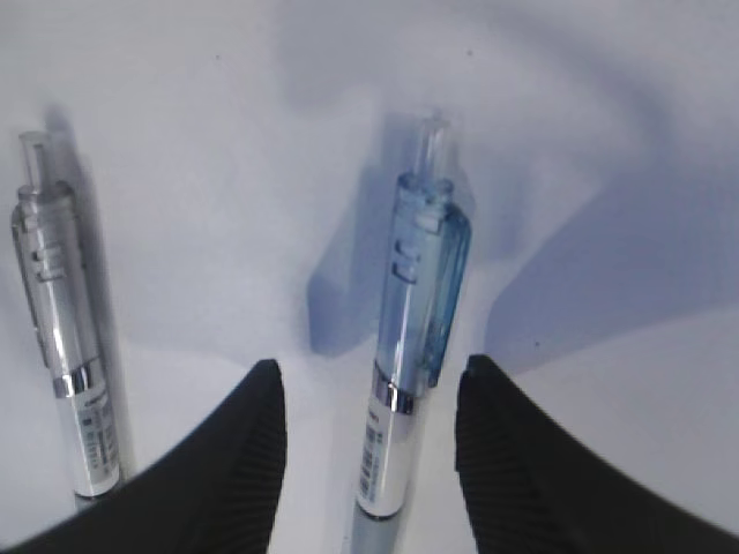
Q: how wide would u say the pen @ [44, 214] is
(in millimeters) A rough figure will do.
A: approx. 13 mm
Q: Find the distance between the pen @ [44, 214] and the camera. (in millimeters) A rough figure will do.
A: approx. 118 mm
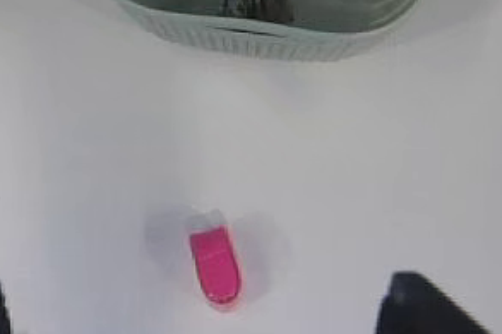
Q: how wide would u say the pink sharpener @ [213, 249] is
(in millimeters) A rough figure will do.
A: approx. 19 mm
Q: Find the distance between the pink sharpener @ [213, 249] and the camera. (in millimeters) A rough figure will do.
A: approx. 395 mm
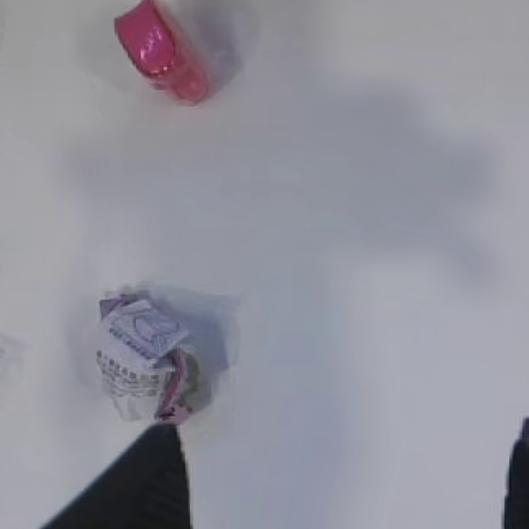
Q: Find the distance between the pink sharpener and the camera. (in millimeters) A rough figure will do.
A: approx. 299 mm
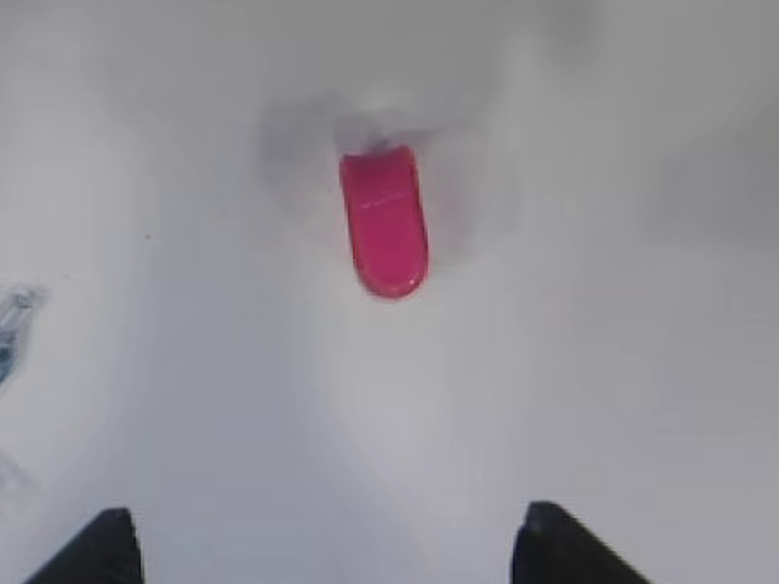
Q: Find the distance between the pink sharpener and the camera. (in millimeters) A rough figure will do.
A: approx. 214 mm
